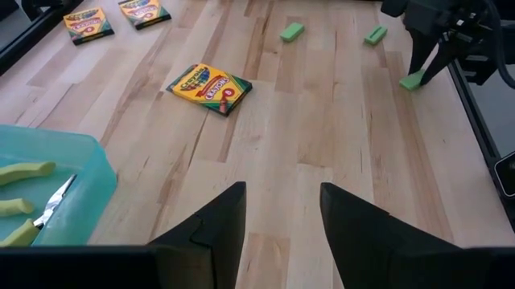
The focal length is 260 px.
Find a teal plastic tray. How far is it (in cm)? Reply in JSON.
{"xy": [76, 200], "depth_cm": 24.5}
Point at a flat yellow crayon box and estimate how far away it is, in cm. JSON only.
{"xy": [210, 85], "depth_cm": 38.7}
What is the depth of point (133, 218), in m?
0.284
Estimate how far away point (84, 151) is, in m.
0.288
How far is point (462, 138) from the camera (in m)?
0.340
